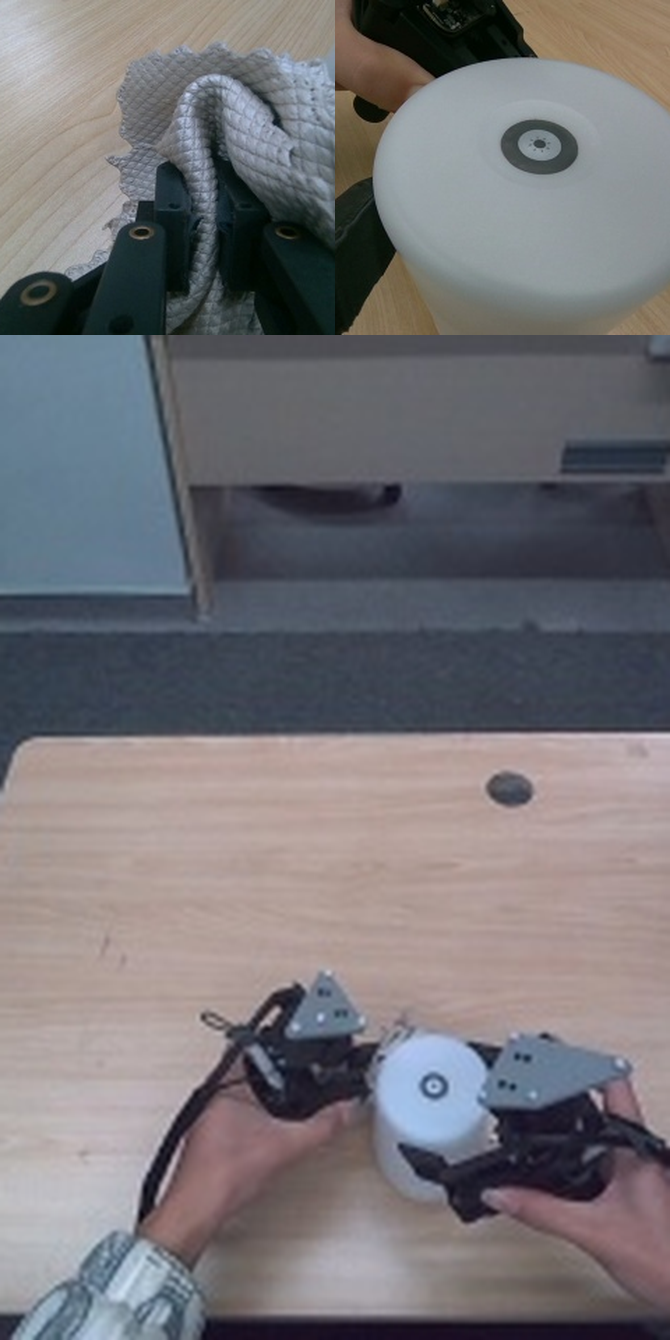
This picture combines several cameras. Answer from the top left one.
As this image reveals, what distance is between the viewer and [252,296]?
8.8 centimetres

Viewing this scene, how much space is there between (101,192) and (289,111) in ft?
0.331

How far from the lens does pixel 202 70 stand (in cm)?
9.2

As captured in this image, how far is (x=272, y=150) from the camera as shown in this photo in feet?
0.253

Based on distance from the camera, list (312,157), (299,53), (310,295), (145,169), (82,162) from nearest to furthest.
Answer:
(310,295), (312,157), (145,169), (82,162), (299,53)

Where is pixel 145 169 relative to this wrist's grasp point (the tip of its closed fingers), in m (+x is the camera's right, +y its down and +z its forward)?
(-0.019, -0.007, 0.020)

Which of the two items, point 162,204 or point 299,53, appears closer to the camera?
point 162,204

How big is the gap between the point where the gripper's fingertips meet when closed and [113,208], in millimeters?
48

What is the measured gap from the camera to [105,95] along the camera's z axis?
18.7cm

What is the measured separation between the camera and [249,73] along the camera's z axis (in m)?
0.086

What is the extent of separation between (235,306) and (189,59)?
74 mm

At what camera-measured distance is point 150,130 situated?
12.1cm

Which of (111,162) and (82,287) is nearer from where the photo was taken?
(82,287)

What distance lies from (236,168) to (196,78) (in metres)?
0.030

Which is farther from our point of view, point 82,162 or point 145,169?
point 82,162

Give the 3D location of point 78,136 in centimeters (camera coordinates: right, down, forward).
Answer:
(-4.9, -1.7, 16.8)

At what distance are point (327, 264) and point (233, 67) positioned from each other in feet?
0.186

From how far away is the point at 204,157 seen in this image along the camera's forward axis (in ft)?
0.305

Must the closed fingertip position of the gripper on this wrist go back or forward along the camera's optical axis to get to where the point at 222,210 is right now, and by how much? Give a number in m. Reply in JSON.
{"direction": "back", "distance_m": 0.026}

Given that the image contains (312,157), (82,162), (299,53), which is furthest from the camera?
(299,53)

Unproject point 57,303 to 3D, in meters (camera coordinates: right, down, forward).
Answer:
(-0.020, 0.025, 0.055)

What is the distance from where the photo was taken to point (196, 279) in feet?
0.281

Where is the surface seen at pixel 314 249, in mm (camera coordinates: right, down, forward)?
(32, 18, 65)

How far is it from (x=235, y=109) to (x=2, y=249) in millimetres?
114

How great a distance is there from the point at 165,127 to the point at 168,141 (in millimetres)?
19

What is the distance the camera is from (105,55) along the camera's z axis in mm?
208

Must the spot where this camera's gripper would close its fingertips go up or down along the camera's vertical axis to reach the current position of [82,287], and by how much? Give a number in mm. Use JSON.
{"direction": "down", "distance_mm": 19}
